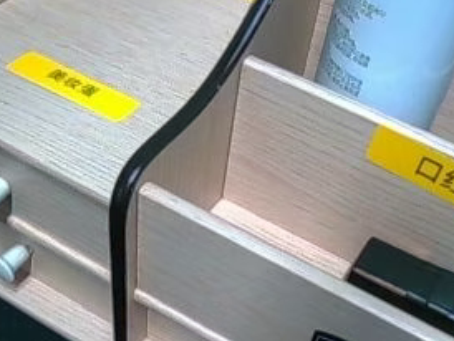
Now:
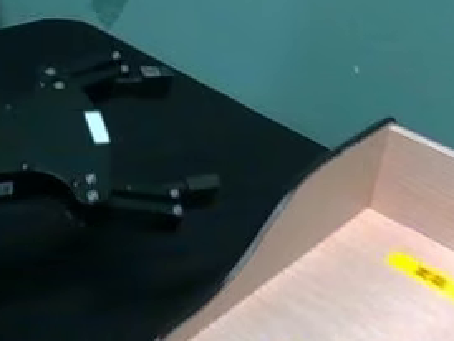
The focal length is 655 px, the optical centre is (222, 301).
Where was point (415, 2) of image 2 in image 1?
out of view
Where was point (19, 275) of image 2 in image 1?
out of view
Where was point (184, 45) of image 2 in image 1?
out of view
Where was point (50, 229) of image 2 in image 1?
out of view
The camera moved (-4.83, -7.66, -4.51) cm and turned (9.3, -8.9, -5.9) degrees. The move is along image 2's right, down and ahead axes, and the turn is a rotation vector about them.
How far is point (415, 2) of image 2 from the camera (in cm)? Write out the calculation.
Match in image 1: out of view, so can't triangulate
Estimated depth ≈ 48.4 cm
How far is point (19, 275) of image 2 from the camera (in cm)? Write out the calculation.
Match in image 1: out of view, so can't triangulate
Estimated depth ≈ 44.5 cm
